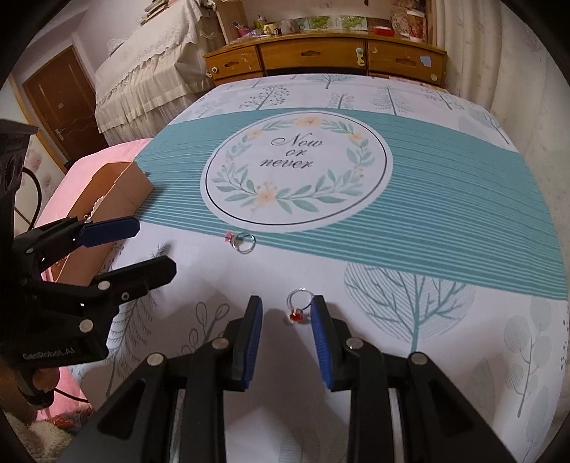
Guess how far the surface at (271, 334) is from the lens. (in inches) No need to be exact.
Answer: ~5 in
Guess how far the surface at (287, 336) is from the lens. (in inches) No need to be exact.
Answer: ~5 in
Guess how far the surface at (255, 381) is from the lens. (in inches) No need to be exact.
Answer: ~4 in
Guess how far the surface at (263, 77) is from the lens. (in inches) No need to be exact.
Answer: ~16 in
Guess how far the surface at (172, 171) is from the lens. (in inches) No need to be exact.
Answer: ~10 in
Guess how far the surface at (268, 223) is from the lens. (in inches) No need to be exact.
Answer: ~7 in
